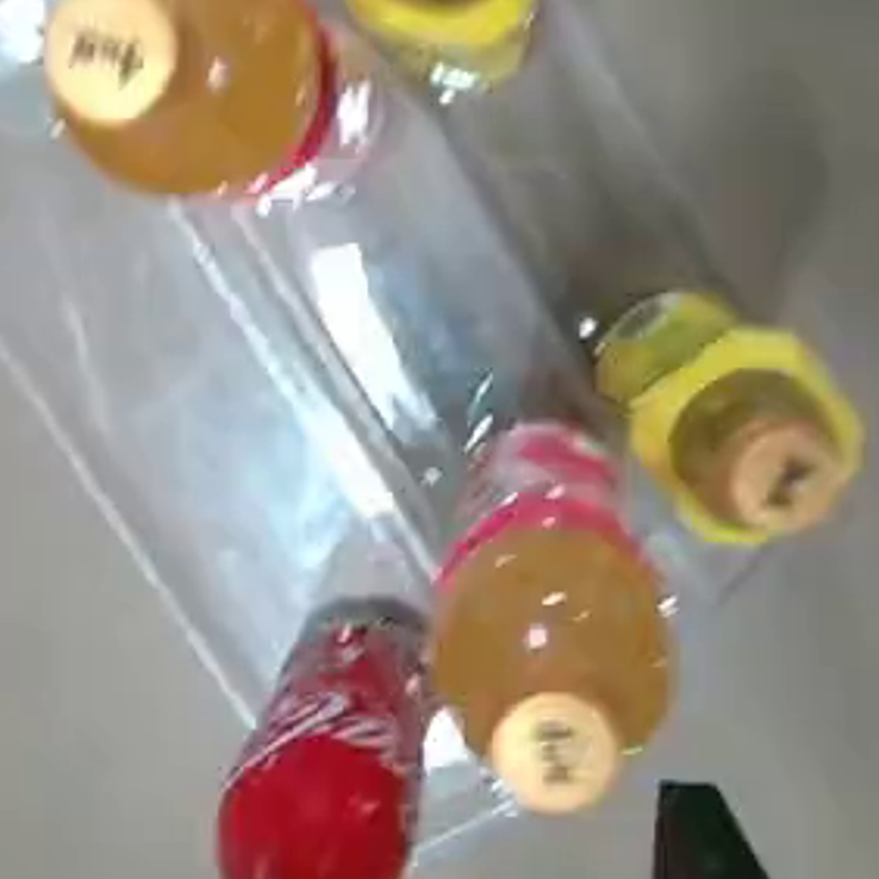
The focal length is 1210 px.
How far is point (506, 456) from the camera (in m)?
0.437
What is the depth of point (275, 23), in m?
0.298
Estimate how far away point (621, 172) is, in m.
0.528
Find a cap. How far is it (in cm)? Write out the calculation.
Pixel: (550, 752)
Edges: (512, 709), (600, 797)
Span in pixels = √((600 - 512)² + (797 - 709)²) = 124 px
True span ≈ 2.8 cm
Depth = focal length · true span / span in pixels = 1210 · 2.8 / 124 = 27.3 cm
